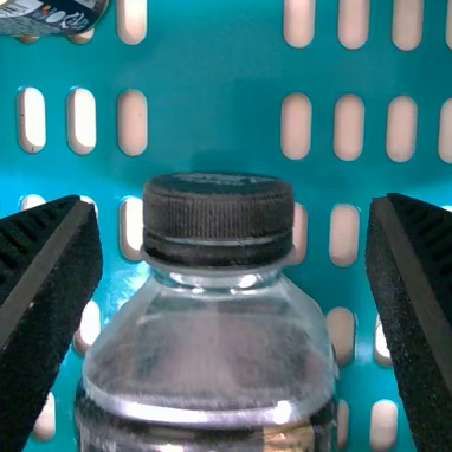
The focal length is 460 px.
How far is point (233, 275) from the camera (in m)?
0.110
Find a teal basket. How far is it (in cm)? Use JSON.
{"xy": [213, 68], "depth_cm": 15.9}
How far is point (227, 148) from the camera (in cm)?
16.2
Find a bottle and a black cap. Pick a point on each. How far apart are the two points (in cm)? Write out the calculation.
Bottle: at (213, 363), depth: about 10.4 cm
Black cap: at (206, 218), depth: about 10.6 cm
Gap in the image plane: about 3.3 cm
Depth gap = 10.6 - 10.4 = 0.2 cm
Straight-line distance = sqrt(gap in the image plane^2 + depth gap^2) = sqrt(3.3^2 + 0.2^2) = 3.3 cm
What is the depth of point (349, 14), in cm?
15.5
